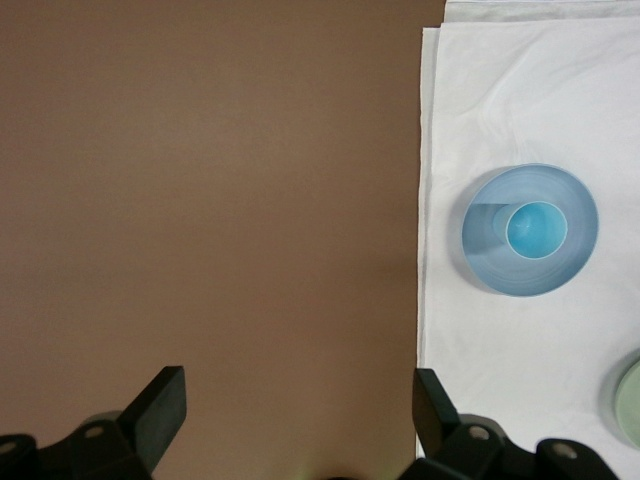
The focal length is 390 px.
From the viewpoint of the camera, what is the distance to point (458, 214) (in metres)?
0.590

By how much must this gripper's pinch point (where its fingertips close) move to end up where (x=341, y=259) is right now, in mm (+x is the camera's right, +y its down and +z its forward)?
(39, -38, 449)

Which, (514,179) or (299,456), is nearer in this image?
(514,179)

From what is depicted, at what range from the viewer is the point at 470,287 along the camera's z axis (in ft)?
2.008

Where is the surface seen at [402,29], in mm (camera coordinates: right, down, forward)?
(112, -304, 545)

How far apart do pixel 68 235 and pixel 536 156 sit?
74.2 centimetres

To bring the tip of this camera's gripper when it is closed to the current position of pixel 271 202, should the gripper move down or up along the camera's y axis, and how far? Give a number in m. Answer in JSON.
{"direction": "up", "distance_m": 0.127}

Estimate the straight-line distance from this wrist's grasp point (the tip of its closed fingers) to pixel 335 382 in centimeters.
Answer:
52.0

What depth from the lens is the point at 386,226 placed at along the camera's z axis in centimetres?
59.9

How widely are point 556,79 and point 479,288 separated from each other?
32.3 cm

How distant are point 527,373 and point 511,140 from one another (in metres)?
0.377

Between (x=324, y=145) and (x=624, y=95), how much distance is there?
1.419ft

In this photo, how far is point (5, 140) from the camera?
60.2 cm

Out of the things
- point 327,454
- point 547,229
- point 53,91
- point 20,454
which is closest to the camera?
point 20,454

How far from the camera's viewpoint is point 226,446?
2.255 feet

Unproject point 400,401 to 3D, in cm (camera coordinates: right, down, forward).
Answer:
(13.1, 26.7, 65.5)

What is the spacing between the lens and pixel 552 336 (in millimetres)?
621

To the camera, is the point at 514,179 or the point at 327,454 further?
the point at 327,454

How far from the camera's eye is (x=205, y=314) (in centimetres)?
64.1

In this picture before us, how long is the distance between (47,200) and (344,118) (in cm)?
49.0

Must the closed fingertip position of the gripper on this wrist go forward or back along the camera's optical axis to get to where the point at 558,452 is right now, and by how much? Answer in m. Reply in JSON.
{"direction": "back", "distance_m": 0.069}

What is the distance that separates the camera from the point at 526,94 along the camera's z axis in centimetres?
55.3

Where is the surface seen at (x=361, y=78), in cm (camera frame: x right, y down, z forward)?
(5.6, -24.0, 56.0)

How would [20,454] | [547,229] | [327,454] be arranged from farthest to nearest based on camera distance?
1. [327,454]
2. [547,229]
3. [20,454]

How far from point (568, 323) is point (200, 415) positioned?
63.6cm

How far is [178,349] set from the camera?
0.656 meters
